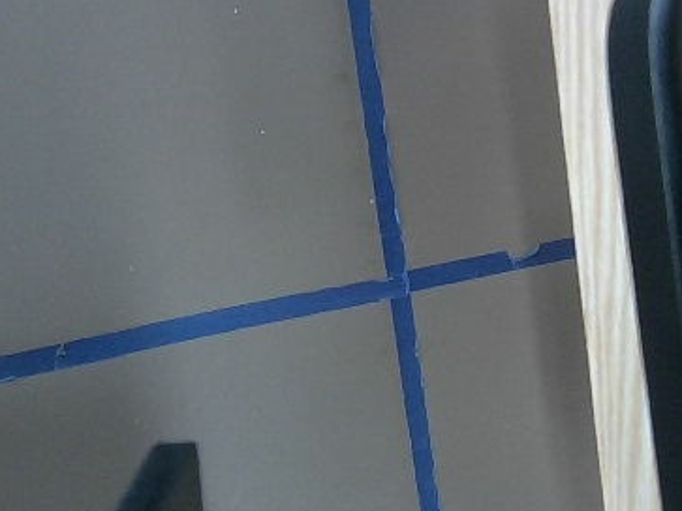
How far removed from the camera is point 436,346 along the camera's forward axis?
0.387m

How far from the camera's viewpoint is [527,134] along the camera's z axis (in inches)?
15.26

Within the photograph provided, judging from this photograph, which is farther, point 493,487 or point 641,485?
point 493,487

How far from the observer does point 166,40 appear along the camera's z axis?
34.4 cm

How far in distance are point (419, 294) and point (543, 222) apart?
6.7cm

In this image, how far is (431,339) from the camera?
0.385 metres

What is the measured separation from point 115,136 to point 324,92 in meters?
0.084

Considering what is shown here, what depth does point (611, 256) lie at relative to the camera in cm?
22.8

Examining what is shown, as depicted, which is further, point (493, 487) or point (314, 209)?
point (493, 487)

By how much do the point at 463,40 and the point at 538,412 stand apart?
172mm

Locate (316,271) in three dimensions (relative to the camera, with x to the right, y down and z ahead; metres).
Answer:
(-0.010, 0.007, 0.369)

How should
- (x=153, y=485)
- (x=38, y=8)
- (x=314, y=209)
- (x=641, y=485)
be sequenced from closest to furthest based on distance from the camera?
(x=153, y=485), (x=641, y=485), (x=38, y=8), (x=314, y=209)

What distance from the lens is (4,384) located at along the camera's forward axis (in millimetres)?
342

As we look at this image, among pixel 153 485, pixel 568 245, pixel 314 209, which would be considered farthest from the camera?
pixel 568 245

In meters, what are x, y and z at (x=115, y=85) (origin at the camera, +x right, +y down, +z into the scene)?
(-0.086, -0.065, 0.341)

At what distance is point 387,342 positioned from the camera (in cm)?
38.0

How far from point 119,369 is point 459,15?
20.3cm

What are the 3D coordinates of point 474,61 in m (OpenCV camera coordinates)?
(0.058, -0.084, 0.378)

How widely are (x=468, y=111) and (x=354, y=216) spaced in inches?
2.70

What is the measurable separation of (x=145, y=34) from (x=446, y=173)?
0.443 feet

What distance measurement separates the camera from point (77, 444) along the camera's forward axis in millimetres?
351

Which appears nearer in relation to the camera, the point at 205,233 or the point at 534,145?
the point at 205,233

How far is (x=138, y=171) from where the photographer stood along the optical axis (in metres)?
0.347
